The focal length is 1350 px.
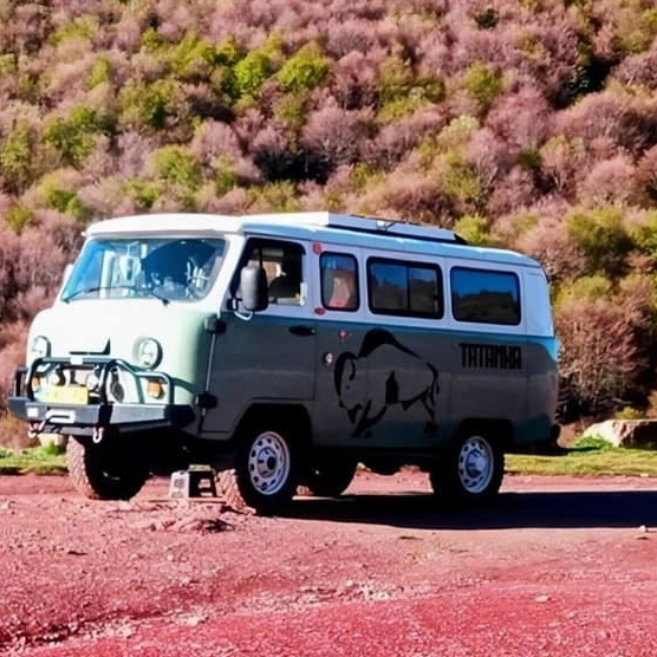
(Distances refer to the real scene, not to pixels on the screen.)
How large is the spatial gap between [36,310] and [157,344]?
4442 cm

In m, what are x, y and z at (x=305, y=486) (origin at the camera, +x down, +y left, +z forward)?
(1.83, 0.28, 16.04)

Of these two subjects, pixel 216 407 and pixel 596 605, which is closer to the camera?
pixel 596 605

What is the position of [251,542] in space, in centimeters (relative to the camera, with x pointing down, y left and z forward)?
(161, 59, 1036)

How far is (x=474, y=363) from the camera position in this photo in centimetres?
1488

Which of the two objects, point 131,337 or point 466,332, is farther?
point 466,332

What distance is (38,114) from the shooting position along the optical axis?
249 ft

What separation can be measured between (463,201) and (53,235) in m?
20.3

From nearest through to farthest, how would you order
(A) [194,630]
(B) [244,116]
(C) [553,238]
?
(A) [194,630], (C) [553,238], (B) [244,116]

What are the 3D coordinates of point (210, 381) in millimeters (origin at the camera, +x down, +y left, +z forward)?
(459, 1041, 11969)

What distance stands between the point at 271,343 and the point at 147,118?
65.3 meters

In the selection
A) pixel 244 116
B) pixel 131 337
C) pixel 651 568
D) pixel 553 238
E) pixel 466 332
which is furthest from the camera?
pixel 244 116

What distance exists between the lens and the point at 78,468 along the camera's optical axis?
13.5m

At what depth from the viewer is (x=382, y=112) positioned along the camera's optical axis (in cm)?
7804

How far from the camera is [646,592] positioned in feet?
29.1

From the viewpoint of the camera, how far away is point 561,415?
4443 centimetres

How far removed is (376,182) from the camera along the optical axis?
6921 cm

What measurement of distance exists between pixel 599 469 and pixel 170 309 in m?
11.3

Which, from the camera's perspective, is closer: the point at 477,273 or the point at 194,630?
the point at 194,630

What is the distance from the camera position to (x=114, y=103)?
7660 cm

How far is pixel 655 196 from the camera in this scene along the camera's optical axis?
7040 centimetres

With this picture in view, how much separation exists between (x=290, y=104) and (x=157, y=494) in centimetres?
6516

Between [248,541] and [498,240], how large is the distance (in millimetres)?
52422
